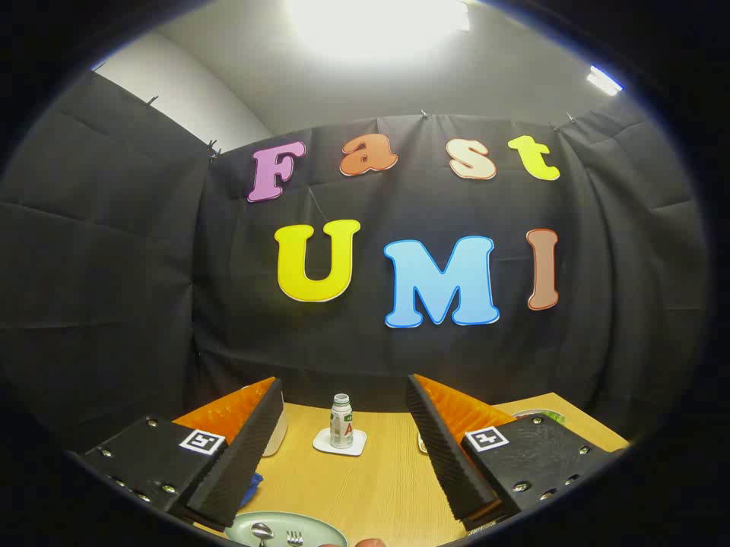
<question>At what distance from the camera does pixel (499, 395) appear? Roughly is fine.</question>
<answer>About 0.70 m</answer>
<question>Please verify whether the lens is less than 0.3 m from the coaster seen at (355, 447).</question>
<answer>No</answer>
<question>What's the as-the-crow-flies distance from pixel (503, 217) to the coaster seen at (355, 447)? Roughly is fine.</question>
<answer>About 0.93 m</answer>
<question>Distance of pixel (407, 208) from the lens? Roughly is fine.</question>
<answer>About 0.79 m</answer>
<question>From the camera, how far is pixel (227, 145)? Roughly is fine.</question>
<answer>About 1.24 m</answer>
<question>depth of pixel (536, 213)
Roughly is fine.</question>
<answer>About 0.74 m</answer>
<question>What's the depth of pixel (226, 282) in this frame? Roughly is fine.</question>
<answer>About 0.85 m</answer>
